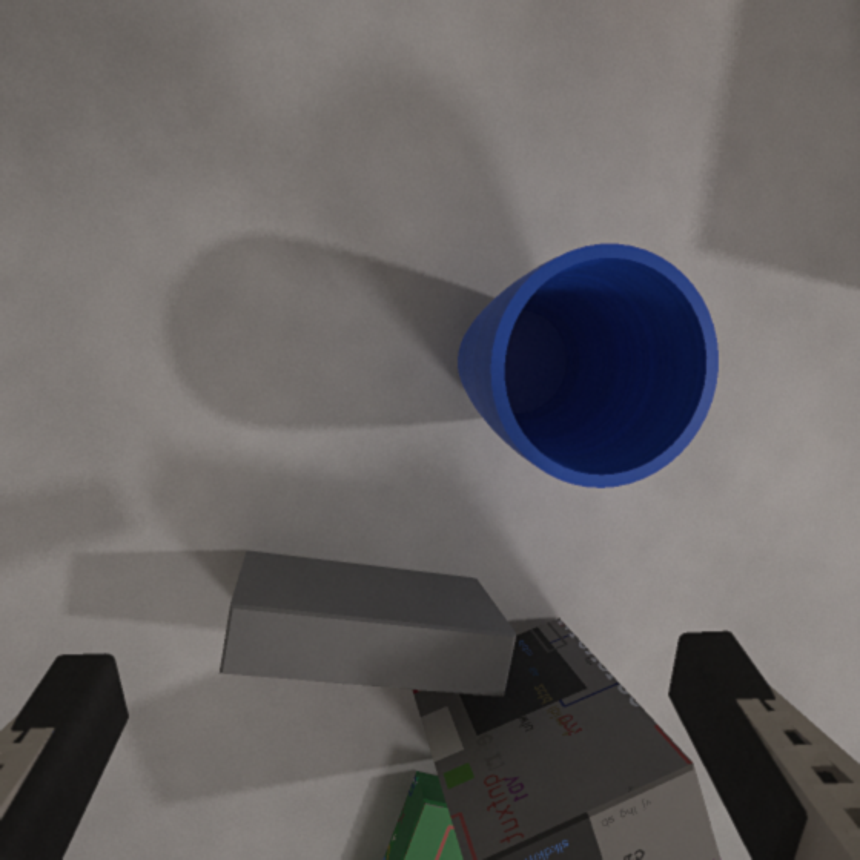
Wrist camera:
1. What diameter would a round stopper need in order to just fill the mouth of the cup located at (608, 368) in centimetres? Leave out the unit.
4.5
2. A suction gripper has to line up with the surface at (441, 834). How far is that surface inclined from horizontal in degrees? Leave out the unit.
0
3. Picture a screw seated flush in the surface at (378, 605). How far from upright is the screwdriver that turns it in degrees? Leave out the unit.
90
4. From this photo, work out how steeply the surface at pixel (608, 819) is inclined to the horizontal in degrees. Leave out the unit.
0
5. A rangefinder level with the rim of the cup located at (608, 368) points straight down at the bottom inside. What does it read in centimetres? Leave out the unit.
6.1
